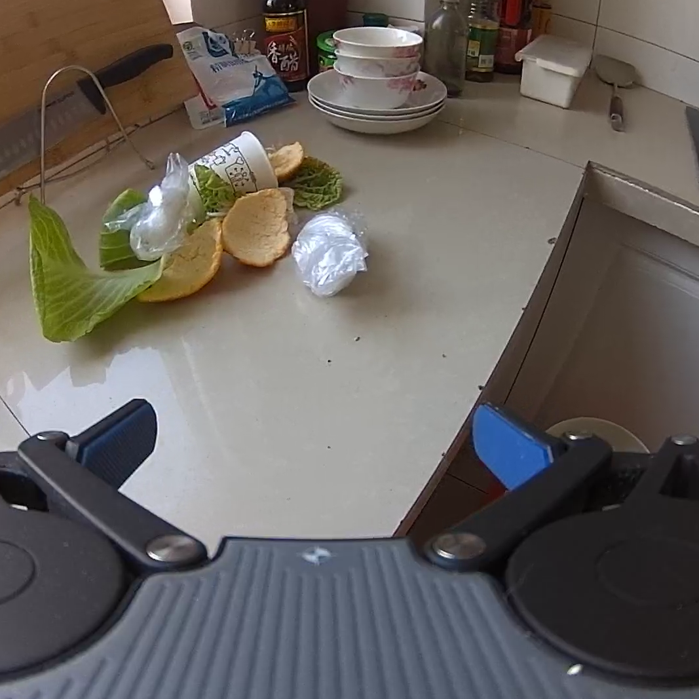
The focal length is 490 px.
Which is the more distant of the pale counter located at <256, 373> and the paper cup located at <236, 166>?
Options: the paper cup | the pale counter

the paper cup

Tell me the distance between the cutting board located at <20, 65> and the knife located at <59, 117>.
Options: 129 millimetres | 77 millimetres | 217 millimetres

77 millimetres

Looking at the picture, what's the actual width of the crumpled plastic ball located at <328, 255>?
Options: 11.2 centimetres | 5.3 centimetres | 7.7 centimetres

5.3 centimetres

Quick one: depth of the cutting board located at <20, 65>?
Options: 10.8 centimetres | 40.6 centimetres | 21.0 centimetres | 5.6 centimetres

40.6 centimetres

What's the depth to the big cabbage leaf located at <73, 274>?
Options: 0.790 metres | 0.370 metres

0.370 metres

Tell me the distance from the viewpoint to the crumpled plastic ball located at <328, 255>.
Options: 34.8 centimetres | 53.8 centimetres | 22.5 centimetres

34.8 centimetres

